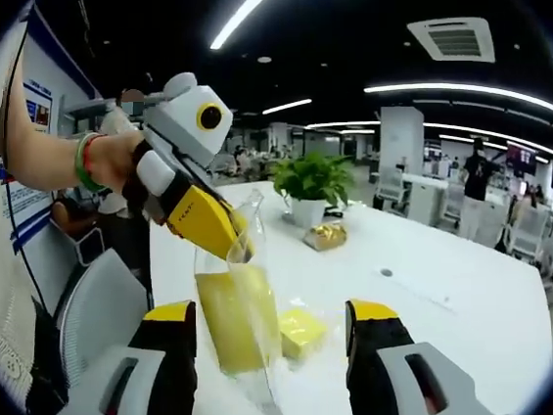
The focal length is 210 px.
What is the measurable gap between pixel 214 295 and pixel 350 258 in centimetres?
60.7

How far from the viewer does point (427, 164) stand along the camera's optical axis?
172.74 inches

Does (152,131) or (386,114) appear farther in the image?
(386,114)

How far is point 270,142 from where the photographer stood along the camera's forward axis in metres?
5.602

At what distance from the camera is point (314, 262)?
2.031 feet

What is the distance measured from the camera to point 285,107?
522.7cm

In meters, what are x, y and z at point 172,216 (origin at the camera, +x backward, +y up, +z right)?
(-0.113, -0.005, -0.062)

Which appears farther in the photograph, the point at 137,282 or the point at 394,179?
the point at 394,179

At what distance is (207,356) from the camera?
286 mm

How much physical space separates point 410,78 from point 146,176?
4572mm

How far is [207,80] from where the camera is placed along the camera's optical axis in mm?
3757

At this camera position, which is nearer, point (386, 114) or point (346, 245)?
point (346, 245)

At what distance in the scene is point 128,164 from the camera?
161 millimetres

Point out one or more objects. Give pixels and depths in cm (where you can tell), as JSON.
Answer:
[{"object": "yellow silicone block", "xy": [233, 320], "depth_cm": 10.3}, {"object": "potted plant", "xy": [313, 183], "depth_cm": 77.2}, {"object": "white worktop", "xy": [445, 304]}]

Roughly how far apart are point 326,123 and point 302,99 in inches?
37.33

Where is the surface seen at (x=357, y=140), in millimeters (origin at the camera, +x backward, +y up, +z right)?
(-5264, 1881, 2270)

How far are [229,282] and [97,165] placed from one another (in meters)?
0.195

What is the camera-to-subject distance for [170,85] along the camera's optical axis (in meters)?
0.161
